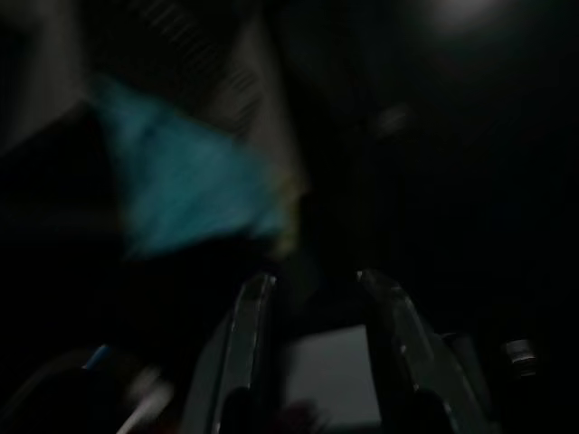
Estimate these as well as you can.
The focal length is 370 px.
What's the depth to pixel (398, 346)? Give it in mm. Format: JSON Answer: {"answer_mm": 77}
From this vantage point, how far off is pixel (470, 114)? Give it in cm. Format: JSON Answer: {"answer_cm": 85.6}
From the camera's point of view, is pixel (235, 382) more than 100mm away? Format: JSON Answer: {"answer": false}
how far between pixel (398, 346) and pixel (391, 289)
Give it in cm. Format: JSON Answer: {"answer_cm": 1.9}
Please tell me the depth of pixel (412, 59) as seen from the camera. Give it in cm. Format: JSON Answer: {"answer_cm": 88.8}
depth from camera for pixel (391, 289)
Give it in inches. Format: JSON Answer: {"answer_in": 3.7}
